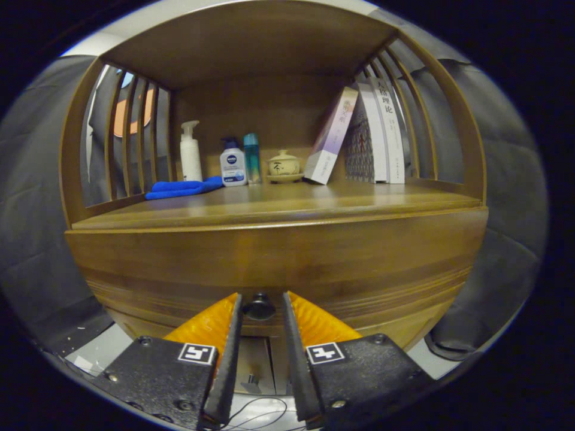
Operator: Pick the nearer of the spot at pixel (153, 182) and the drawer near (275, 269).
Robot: The closer one is the drawer near (275, 269).
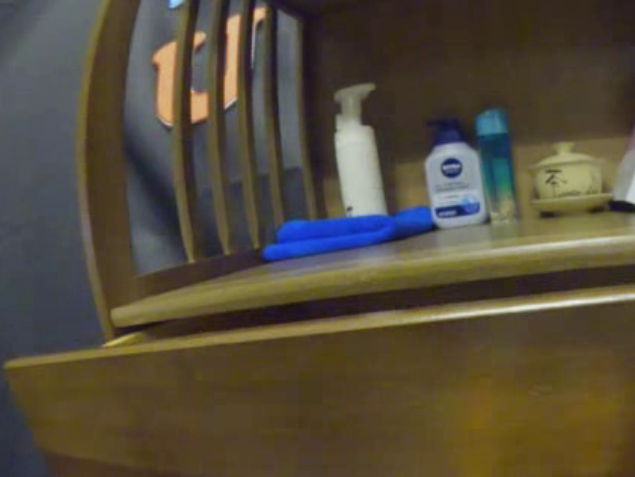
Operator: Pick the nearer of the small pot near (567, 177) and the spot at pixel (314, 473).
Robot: The closer one is the spot at pixel (314, 473).
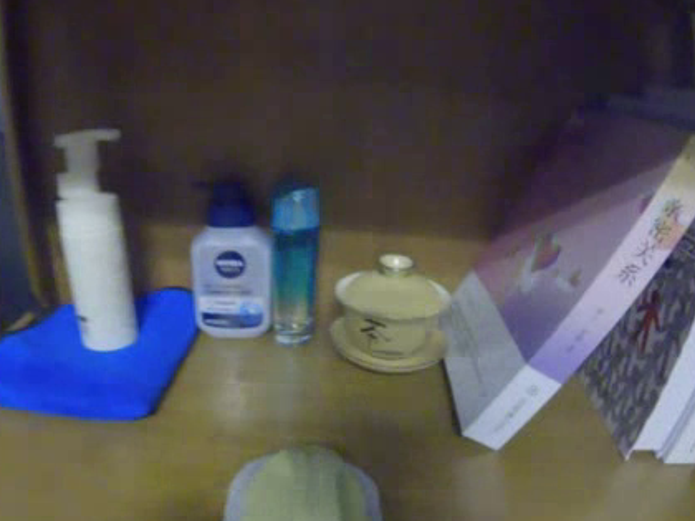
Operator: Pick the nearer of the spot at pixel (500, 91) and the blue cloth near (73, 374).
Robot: The closer one is the blue cloth near (73, 374).
